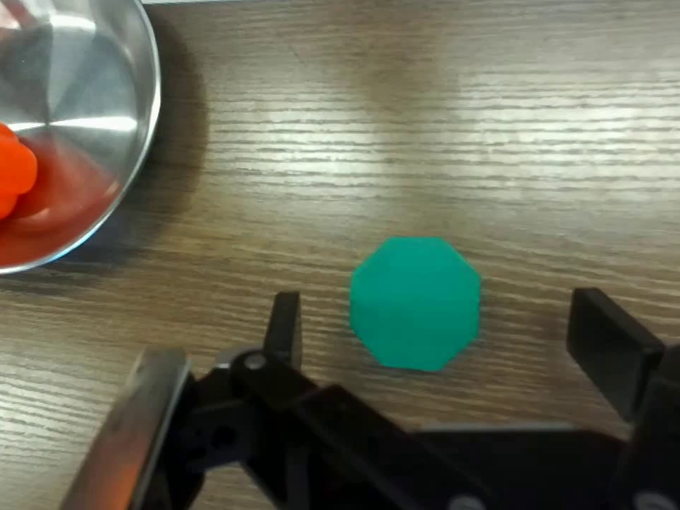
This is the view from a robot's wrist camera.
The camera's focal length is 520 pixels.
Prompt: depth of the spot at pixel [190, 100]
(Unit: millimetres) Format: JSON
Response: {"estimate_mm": 219}

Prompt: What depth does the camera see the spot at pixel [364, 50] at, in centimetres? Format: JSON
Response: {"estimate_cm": 20.5}

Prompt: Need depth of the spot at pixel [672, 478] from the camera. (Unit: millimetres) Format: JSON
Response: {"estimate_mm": 73}

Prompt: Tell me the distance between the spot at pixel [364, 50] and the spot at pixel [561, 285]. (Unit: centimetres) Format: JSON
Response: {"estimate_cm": 11.6}

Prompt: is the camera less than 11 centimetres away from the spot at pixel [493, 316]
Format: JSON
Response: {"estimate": false}

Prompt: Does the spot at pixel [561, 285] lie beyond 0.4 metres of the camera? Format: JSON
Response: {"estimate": false}

